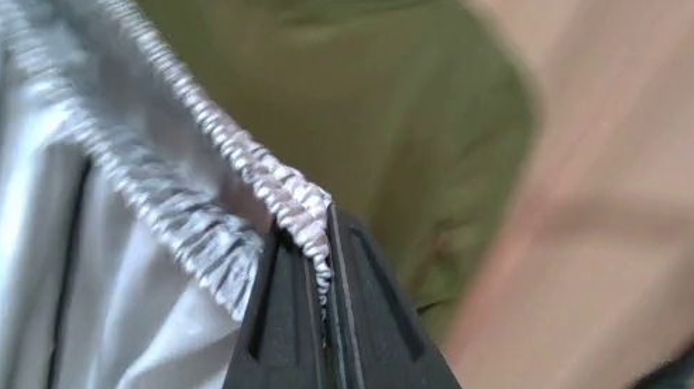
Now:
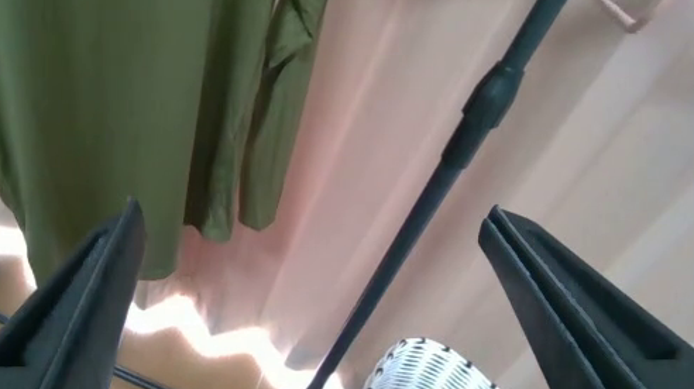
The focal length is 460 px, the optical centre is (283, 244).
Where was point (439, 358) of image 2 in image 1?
out of view
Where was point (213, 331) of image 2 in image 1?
out of view
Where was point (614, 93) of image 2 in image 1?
out of view
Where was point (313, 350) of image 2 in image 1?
out of view
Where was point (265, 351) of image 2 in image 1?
out of view
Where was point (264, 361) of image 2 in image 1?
out of view
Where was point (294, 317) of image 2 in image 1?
out of view
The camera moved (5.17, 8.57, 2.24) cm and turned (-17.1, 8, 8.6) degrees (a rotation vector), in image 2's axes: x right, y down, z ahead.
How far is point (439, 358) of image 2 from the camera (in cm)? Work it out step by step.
Same point in image 1: out of view, so can't triangulate
Estimated depth ≈ 66.3 cm
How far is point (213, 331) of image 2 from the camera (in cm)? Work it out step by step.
Same point in image 1: out of view, so can't triangulate
Estimated depth ≈ 100.9 cm
